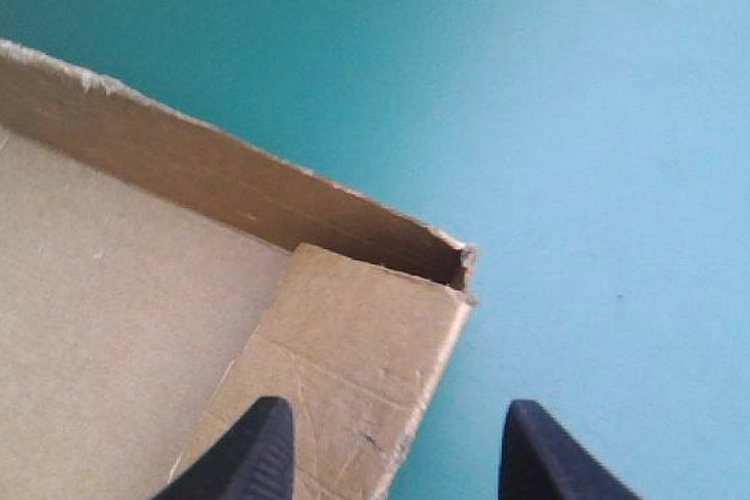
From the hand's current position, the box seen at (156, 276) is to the left.
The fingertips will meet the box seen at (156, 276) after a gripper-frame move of 0.116 m left, 0.049 m down and 0.209 m forward.
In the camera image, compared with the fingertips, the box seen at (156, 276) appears higher.
